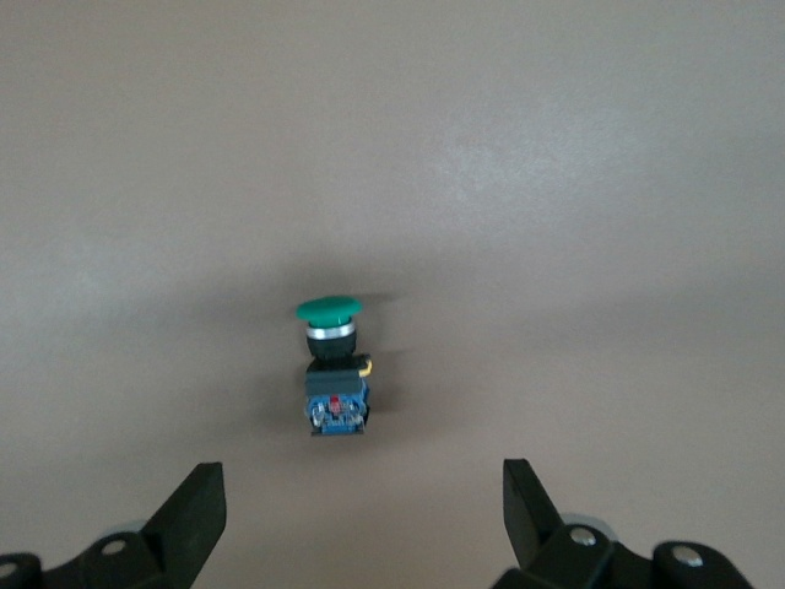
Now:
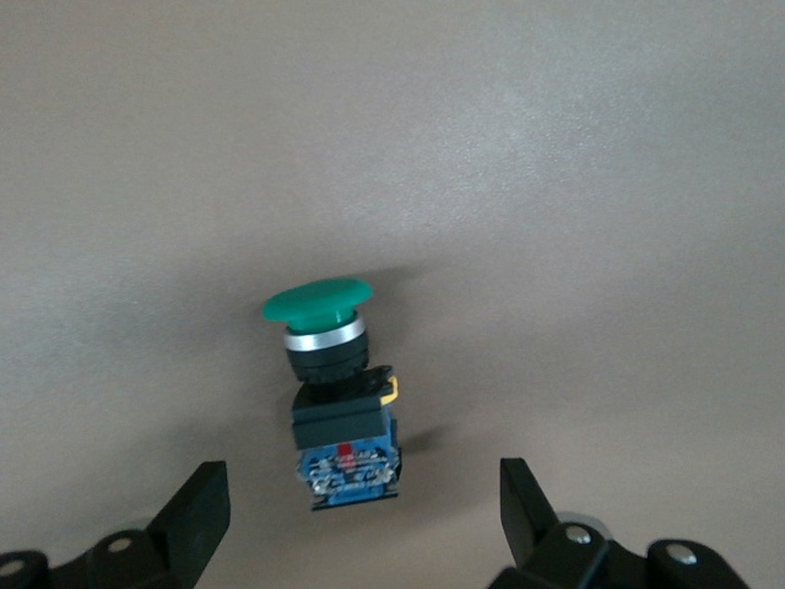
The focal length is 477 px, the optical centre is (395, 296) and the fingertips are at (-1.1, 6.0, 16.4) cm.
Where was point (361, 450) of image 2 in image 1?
[344, 401]
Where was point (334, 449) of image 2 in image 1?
[328, 398]
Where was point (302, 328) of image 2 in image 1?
[317, 324]
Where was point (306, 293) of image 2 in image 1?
[321, 304]
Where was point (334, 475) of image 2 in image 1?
[326, 415]
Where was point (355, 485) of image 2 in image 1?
[338, 423]
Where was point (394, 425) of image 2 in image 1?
[366, 388]
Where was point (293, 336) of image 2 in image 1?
[311, 329]
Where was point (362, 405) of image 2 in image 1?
[348, 374]
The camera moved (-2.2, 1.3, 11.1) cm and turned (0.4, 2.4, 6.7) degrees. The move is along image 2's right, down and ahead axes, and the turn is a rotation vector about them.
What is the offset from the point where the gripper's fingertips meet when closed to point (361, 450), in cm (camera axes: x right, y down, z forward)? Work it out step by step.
Match in image 1: (344, 401)
Lens distortion: small
Corrected for the turn = (344, 401) rotated by (-0.4, -2.4, -6.7) degrees = (337, 411)
Shift in y = 411 - 450 = -39 px
Pixels from centre = 411 - 296 = 115 px
Depth = (focal length * move down - pixels from centre * move ahead) / shift = (477 * 1.3 - 115 * 11.1) / (-39) = (620.1 - 1276.5) / (-39) = -656.4 / (-39) = 16.8 cm
Right of the camera = (x - centre x) * depth / focal length = (361 - 395) * 16.8 / 477 = -1.2 cm
Down from the camera = (y - centre y) * depth / focal length = (450 - 296) * 16.8 / 477 = 5.4 cm
Offset = (right, down, depth) - fingertips = (-1.2, 5.4, 16.8) - (-1.1, 6.0, 16.4) = (-0.1, -0.6, 0.4) cm
Is that point where the fingertips would close? maybe
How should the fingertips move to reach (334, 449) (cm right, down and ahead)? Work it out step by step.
Match in image 1: (328, 398)
Lens distortion: small
Corrected for the turn = (328, 398) rotated by (-0.4, -2.4, -6.7) degrees = (320, 410)
Shift in y = 410 - 449 = -39 px
Pixels from centre = 410 - 296 = 114 px
Depth = (focal length * move down - pixels from centre * move ahead) / shift = (477 * 1.3 - 114 * 11.1) / (-39) = (620.1 - 1265.4) / (-39) = -645.3 / (-39) = 16.5 cm
Right of the camera = (x - centre x) * depth / focal length = (334 - 395) * 16.5 / 477 = -2.1 cm
Down from the camera = (y - centre y) * depth / focal length = (449 - 296) * 16.5 / 477 = 5.3 cm
Offset = (right, down, depth) - fingertips = (-2.1, 5.3, 16.5) - (-1.1, 6.0, 16.4) = (-1.0, -0.7, 0.1) cm
Is that point where the fingertips would close? yes
